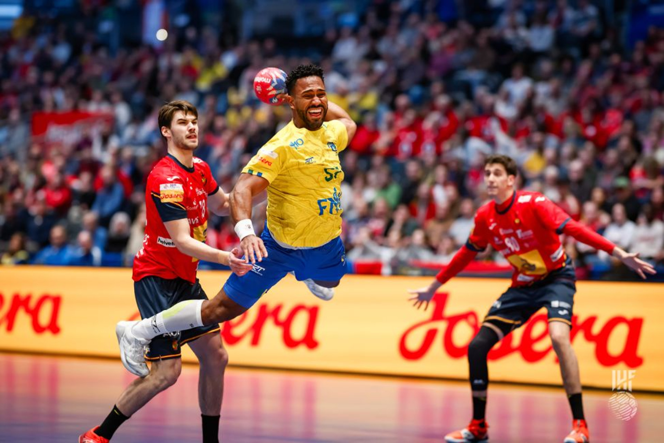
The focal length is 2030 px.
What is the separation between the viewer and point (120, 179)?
4050 cm

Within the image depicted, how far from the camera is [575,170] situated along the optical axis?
31469 millimetres

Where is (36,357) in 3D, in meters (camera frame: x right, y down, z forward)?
(-4.34, 2.00, 29.92)

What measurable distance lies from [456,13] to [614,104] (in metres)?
9.61

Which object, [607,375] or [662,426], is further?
[607,375]

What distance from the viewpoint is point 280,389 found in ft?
78.0

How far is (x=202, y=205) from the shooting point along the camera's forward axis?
15609 mm

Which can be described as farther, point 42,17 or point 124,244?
point 42,17

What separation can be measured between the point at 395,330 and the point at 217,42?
24.7 meters

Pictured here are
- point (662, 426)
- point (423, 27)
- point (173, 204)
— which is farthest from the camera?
point (423, 27)

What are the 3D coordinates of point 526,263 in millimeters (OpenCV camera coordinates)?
(1730, 374, 18078)

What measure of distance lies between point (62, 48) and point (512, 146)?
77.4 feet

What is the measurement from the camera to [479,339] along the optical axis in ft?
58.0

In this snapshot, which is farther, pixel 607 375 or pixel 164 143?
pixel 164 143

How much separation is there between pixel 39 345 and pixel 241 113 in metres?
13.0

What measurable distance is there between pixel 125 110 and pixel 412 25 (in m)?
7.79

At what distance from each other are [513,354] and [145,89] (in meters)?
25.2

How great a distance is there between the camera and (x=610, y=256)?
26531 millimetres

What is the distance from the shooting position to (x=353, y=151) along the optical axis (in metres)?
37.9

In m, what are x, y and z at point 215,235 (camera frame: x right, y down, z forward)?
(-1.96, 0.24, 34.41)

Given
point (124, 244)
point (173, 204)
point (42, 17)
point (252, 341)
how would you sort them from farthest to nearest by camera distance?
point (42, 17)
point (124, 244)
point (252, 341)
point (173, 204)

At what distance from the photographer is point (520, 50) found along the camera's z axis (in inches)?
1532

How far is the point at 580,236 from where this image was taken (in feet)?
55.5
